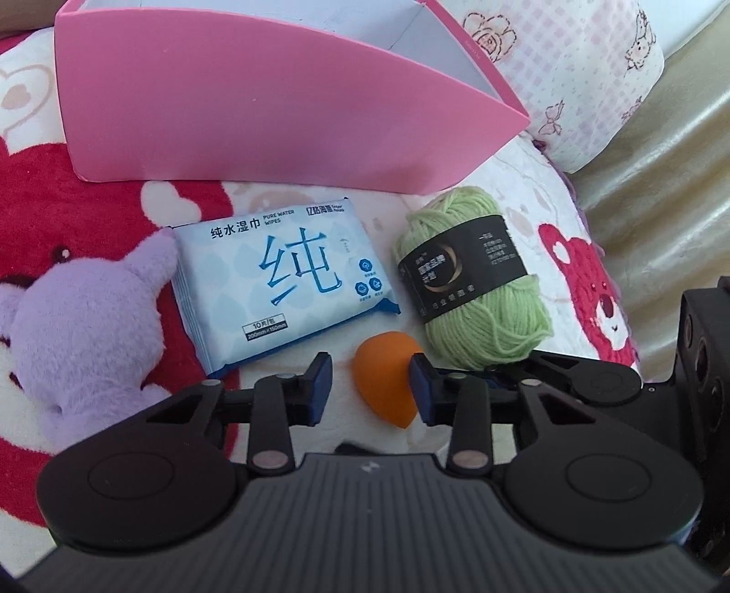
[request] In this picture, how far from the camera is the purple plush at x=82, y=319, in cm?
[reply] 9.5
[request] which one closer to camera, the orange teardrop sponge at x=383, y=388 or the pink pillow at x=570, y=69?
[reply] orange teardrop sponge
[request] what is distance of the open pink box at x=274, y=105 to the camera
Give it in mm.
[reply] 147
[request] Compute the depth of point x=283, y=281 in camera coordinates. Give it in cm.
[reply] 17.0
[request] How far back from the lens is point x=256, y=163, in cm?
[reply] 18.6
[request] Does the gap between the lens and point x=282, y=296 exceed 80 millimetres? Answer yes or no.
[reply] yes
